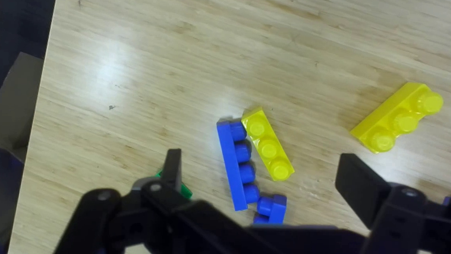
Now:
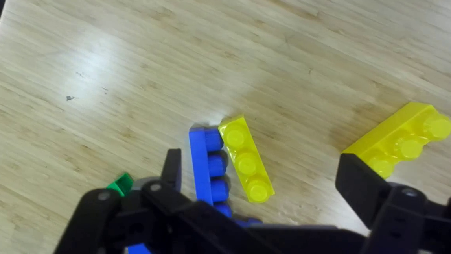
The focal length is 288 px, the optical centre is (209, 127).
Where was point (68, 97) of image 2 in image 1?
[110, 107]
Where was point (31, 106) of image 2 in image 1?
[80, 117]
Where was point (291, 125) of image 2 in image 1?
[304, 111]
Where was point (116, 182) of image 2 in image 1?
[158, 174]
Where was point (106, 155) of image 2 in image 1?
[147, 152]
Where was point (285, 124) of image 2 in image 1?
[298, 111]
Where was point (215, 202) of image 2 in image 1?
[244, 184]
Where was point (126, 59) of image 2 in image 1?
[156, 70]
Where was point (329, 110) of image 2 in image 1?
[336, 96]
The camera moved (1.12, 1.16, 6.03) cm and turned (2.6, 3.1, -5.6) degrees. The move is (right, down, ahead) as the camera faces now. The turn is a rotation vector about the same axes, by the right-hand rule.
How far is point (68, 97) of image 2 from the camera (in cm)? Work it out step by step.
In image 1: (110, 107)
Lens distortion: small
Without the rotation = (110, 107) rotated by (-2.6, -3.1, 5.6) degrees = (94, 109)
Shift in x = 94 - 68 = 26 px
Pixels from centre = 94 - 209 = -115 px
Depth = (focal length × move right - pixels from centre × move ahead) / shift = (288 × 1.12 - (-115) × 6.03) / 26 = (322.56 - (-693.45)) / 26 = 1016.01 / 26 = 39.1 cm
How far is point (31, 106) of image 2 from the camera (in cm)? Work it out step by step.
In image 1: (80, 117)
Lens distortion: small
Without the rotation = (80, 117) rotated by (-2.6, -3.1, 5.6) degrees = (62, 116)
Shift in x = 62 - 31 = 31 px
Pixels from centre = 62 - 209 = -147 px
Depth = (focal length × move right - pixels from centre × move ahead) / shift = (288 × 1.12 - (-147) × 6.03) / 31 = (322.56 - (-886.41)) / 31 = 1208.97 / 31 = 39.0 cm
